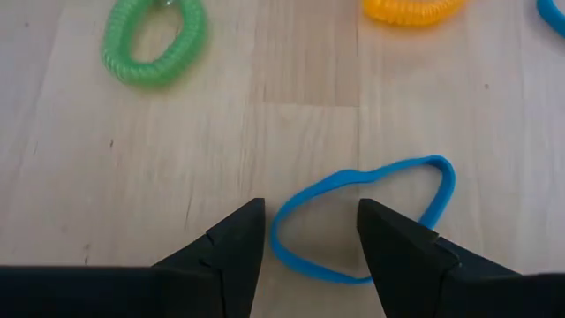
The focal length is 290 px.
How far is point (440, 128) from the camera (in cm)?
11.1
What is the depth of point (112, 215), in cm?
10.9
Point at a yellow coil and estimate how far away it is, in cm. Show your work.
Position in the image: (417, 17)
Edges: (365, 13), (454, 13)
Size in pixels = 454 - 365 = 89 px
Actual size ≈ 3.6 cm
Depth = focal length · actual size / size in pixels = 290 · 3.6 / 89 = 11.7 cm
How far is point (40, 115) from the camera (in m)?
0.12
